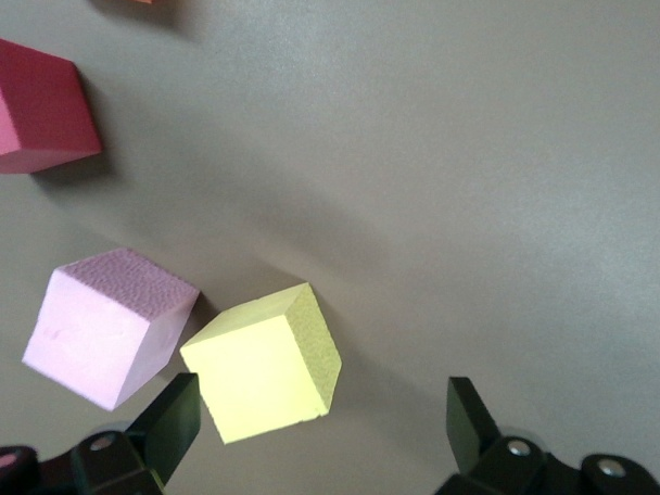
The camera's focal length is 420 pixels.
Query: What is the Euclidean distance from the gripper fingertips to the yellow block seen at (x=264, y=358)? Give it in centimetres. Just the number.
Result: 6.5
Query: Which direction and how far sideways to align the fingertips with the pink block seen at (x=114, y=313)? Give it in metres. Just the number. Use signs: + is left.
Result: +0.117
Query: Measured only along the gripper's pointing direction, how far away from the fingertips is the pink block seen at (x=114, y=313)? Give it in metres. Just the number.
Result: 0.063
